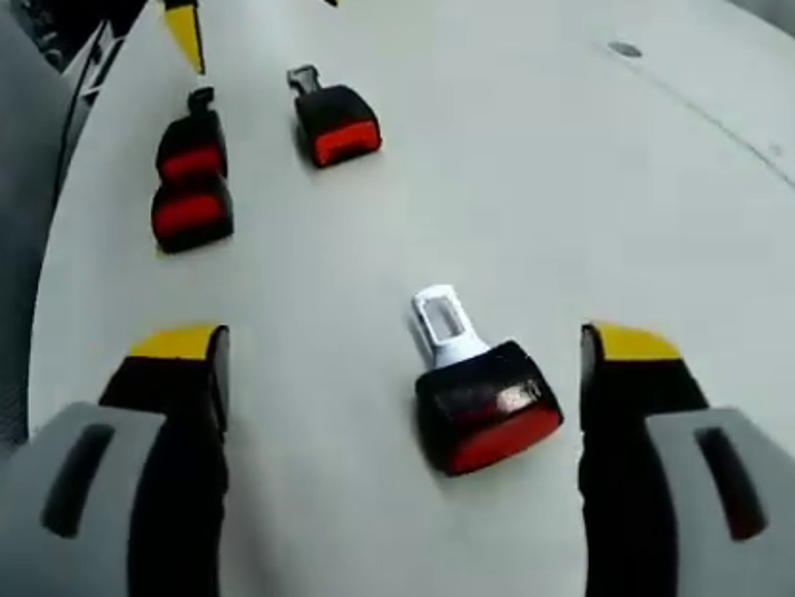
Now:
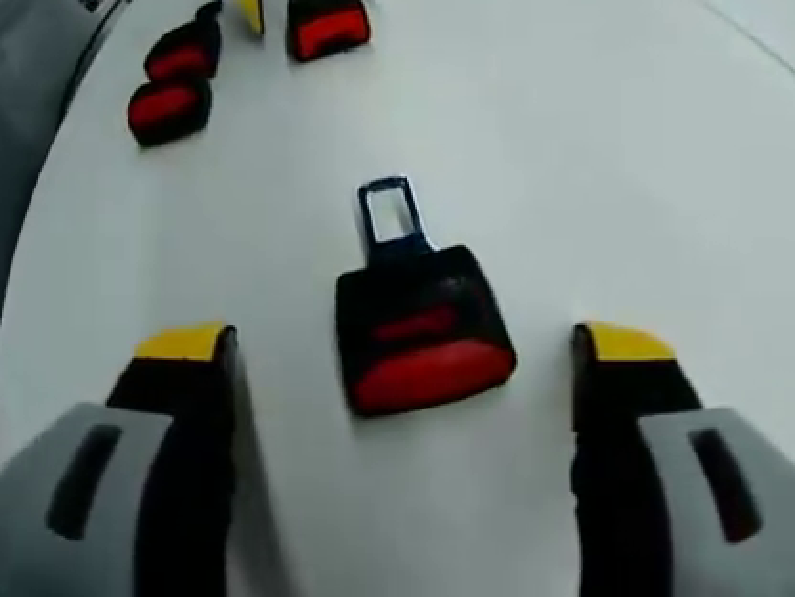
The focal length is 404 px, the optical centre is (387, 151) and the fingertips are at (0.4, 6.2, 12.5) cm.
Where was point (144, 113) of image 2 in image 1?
[170, 222]
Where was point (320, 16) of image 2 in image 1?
[334, 126]
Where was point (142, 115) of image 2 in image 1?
[168, 224]
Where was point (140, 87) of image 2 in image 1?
[157, 191]
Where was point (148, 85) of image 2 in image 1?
[164, 188]
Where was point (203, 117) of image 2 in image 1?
[229, 223]
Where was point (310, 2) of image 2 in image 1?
[322, 111]
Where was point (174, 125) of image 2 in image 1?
[203, 233]
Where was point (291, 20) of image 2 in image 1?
[305, 126]
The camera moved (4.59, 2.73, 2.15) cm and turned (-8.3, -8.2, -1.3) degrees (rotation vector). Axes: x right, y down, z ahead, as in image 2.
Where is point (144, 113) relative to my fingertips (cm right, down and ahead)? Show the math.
In image 1: (170, 222)
Lens distortion: too large to triangulate
Estimated depth ≈ 20.2 cm
Right of the camera ≈ -14.0 cm
Down from the camera ≈ -2.2 cm
From the fingertips = (right, down, depth) - fingertips = (-14.0, -2.2, 20.2) - (0.4, 6.2, 12.5) = (-14.4, -8.4, 7.7) cm
Between the fingers? no
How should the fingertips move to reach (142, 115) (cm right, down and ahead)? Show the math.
In image 1: (168, 224)
Lens distortion: too large to triangulate
Estimated depth ≈ 20.1 cm
Right of the camera ≈ -14.1 cm
Down from the camera ≈ -2.1 cm
From the fingertips = (right, down, depth) - fingertips = (-14.1, -2.1, 20.1) - (0.4, 6.2, 12.5) = (-14.5, -8.3, 7.6) cm
Between the fingers? no
